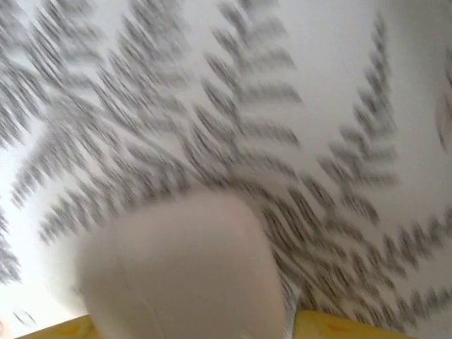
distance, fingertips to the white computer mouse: 26 millimetres
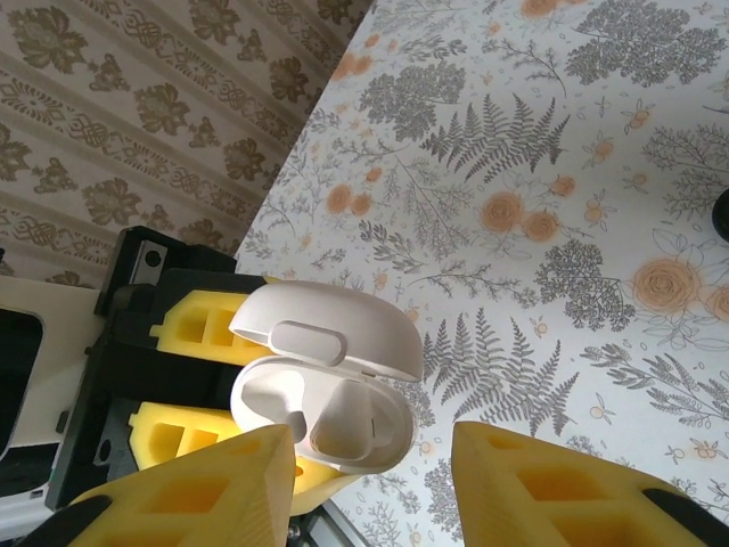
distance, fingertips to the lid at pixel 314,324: 28 millimetres
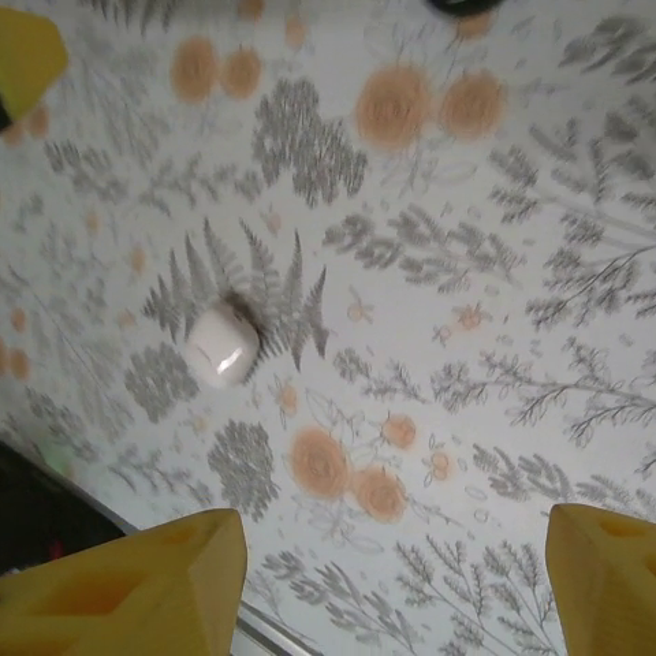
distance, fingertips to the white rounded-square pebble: 234 millimetres
